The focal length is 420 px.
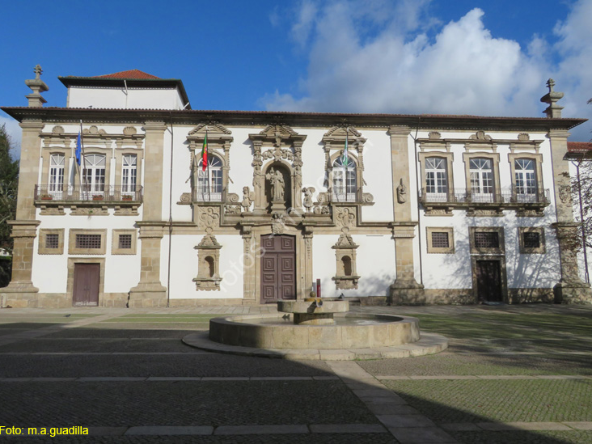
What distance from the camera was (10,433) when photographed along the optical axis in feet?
13.4

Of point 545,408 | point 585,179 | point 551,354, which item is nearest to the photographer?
point 545,408

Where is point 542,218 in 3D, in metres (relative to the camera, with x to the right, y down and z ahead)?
(13.57, -0.18, 22.99)

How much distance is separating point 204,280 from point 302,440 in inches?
701

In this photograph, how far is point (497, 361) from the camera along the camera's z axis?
779cm

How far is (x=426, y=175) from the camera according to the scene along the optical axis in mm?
23013

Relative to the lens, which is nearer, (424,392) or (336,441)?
(336,441)

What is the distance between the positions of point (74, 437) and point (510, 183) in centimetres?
2418

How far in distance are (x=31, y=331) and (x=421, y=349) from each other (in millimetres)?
10771

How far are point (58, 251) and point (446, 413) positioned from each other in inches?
835

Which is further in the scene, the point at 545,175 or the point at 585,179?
the point at 545,175

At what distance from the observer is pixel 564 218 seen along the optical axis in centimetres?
2290

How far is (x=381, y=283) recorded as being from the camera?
21.9 m

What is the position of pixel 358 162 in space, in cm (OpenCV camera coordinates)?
(342, -327, 2275)

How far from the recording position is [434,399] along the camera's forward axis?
17.2ft

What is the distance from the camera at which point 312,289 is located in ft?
68.6

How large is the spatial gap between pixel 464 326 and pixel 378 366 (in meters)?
7.41

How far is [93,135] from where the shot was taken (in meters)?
21.9

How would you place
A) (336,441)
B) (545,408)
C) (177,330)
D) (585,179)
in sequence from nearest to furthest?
1. (336,441)
2. (545,408)
3. (177,330)
4. (585,179)

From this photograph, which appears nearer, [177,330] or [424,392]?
[424,392]

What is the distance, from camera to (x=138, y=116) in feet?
72.7

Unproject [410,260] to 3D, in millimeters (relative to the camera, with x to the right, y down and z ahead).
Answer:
(6024, 2043, 21946)

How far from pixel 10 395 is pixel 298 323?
19.3 feet
